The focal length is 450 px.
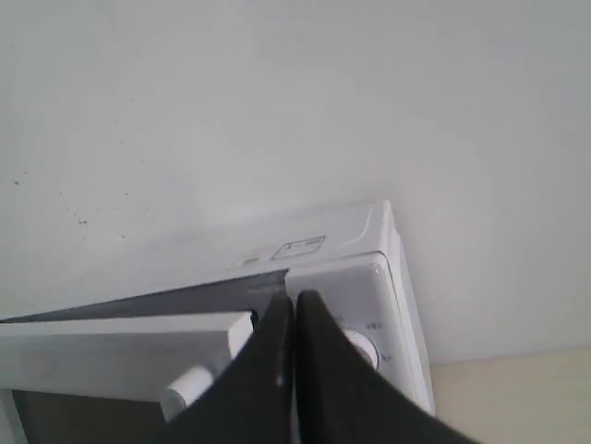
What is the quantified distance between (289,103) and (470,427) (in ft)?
1.474

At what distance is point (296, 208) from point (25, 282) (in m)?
0.510

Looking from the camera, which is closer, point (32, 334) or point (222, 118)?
point (32, 334)

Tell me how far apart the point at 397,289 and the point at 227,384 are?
308mm

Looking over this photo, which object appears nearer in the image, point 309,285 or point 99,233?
point 309,285

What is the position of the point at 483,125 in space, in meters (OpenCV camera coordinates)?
(0.237, -0.097, 0.573)

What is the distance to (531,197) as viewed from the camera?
57.6cm

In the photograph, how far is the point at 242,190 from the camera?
67.1cm

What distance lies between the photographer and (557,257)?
58.4 centimetres

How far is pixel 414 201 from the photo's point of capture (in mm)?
611

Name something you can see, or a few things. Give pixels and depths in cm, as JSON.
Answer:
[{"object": "white wall", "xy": [278, 112], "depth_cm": 63.0}]

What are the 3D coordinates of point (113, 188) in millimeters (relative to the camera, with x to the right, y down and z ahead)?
(-284, -23, 720)

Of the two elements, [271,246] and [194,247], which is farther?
[194,247]

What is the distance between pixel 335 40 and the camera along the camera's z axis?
59.2 cm

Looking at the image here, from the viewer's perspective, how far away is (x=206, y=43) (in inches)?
24.96

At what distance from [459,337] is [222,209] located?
384 mm

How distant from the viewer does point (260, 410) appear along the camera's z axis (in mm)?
67

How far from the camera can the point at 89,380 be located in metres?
0.387
